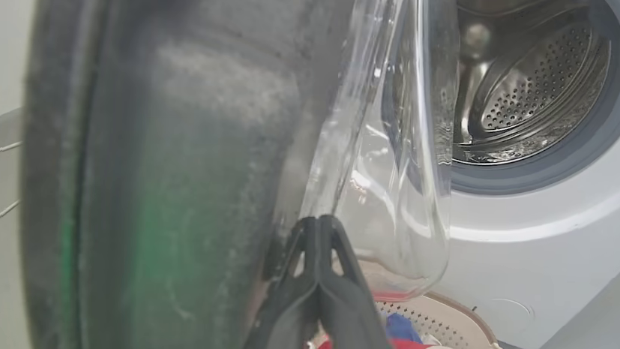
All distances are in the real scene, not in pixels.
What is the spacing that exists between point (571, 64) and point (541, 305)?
0.42 m

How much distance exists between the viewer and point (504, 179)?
1.799 feet

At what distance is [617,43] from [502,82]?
0.14 metres

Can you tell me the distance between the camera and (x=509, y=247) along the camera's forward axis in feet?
1.89

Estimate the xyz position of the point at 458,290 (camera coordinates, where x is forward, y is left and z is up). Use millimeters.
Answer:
(653, -275, -215)

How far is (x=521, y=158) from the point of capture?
0.55 meters

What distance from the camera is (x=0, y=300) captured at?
617 mm

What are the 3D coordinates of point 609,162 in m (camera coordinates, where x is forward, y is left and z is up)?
(0.488, -0.424, 0.019)

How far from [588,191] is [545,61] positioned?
20.6 centimetres

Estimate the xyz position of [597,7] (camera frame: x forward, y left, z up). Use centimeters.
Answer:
(41.8, -34.2, 20.1)

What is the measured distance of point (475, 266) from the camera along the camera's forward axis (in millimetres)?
615

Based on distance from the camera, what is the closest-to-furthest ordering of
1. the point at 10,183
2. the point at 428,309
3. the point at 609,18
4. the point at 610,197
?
the point at 609,18
the point at 610,197
the point at 428,309
the point at 10,183

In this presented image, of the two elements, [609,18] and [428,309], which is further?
[428,309]

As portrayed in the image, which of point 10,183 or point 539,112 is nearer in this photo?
point 539,112

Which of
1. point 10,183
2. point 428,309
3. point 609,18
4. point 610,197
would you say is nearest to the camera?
point 609,18

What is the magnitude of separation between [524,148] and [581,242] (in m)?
0.18

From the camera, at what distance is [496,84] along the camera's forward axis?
511 mm

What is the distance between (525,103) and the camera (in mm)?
509

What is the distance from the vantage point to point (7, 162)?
914 mm

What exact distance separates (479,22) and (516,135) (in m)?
0.18

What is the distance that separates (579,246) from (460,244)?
180 mm

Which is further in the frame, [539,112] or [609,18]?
[539,112]

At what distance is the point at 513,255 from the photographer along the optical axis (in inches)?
22.91
